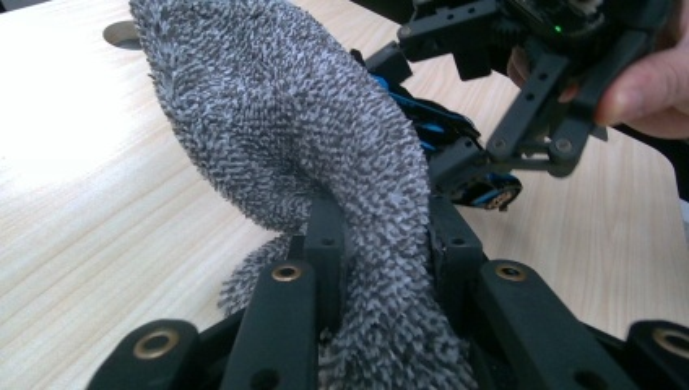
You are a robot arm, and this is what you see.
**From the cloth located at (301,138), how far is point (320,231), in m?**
about 0.031 m

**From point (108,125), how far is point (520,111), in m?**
about 0.263 m

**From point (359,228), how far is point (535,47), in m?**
about 0.121 m

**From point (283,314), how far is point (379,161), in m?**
about 0.047 m

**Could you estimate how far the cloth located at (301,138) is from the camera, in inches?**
about 4.0 in

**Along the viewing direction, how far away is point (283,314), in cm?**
about 6.1 cm

